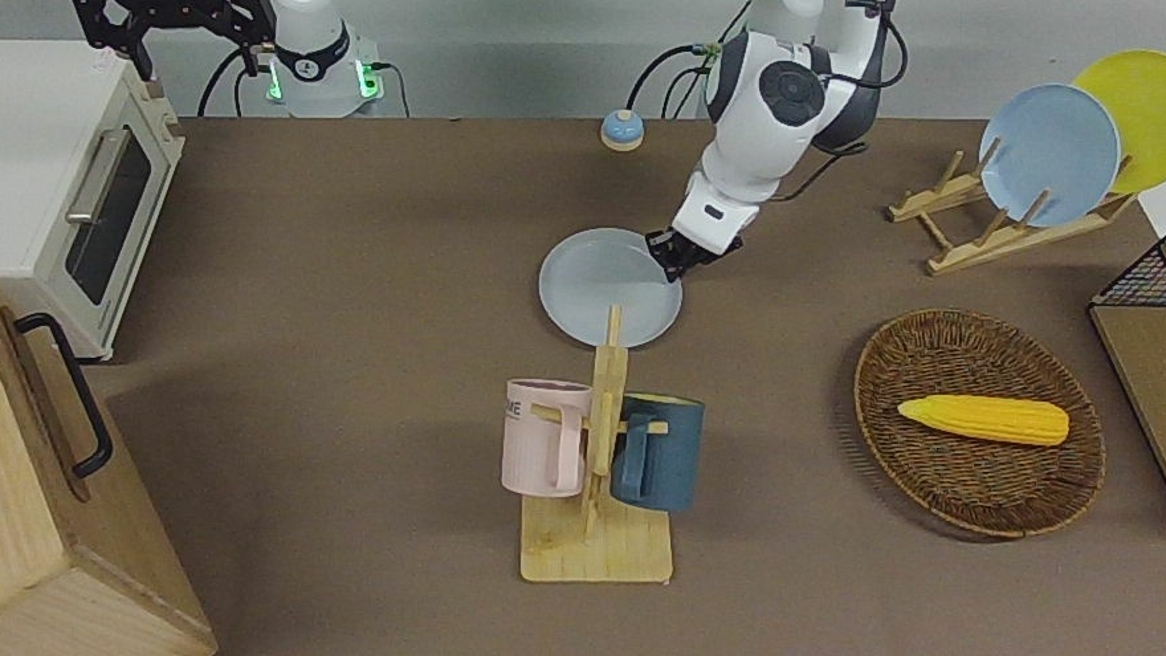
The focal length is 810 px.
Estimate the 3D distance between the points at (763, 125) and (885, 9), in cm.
20.7
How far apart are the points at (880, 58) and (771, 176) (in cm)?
17.9
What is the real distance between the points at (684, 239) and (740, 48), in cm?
23.4
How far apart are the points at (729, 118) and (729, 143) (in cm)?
2.5
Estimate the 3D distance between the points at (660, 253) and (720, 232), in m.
0.135
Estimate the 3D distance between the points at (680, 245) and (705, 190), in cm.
12.2
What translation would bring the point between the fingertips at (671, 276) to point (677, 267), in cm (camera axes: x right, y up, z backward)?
0.2, 1.2, 4.7
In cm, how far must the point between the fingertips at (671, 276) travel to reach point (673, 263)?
5.1
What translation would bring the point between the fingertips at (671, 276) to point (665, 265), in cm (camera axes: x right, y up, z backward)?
-1.5, 1.4, 6.0
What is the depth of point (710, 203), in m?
0.875
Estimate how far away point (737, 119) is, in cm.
80.9
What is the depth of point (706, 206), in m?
0.874
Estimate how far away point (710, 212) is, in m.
0.871
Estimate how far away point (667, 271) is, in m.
1.055
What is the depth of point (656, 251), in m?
0.983
